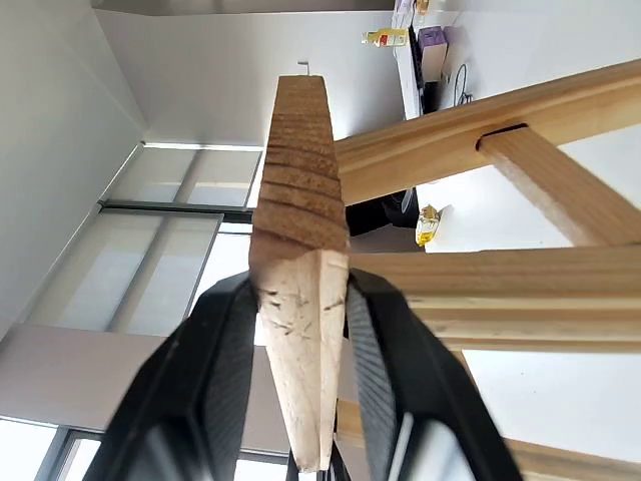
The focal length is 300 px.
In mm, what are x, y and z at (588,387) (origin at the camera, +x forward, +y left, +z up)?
(294, -271, -125)

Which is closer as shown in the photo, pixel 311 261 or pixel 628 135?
pixel 311 261

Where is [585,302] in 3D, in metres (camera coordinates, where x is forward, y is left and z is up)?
(0.105, -0.095, -0.015)

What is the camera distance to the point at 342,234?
0.083 meters

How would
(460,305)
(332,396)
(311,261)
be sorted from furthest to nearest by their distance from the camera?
(332,396) → (460,305) → (311,261)

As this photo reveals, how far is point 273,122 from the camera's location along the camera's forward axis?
0.404 feet

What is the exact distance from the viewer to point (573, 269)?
0.112 metres

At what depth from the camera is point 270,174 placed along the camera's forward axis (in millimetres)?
103

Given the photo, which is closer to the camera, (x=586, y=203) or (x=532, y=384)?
(x=586, y=203)

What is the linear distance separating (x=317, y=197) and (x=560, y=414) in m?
0.400

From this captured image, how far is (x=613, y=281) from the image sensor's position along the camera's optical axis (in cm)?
10.7

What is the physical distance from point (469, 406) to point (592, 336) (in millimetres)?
95

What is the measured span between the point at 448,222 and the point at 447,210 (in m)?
0.033

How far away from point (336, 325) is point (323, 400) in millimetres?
56

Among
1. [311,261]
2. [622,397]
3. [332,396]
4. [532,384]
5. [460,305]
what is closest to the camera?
[311,261]

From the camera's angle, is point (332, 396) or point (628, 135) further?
point (628, 135)

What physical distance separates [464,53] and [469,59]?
4.2cm

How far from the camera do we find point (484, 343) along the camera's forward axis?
0.120 m

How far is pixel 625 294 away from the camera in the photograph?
4.08 inches

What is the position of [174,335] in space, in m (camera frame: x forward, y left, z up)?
(0.067, 0.030, -0.017)

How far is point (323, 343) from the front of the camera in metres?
0.105

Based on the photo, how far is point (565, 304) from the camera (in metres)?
0.106

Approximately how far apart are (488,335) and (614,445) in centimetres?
27.8
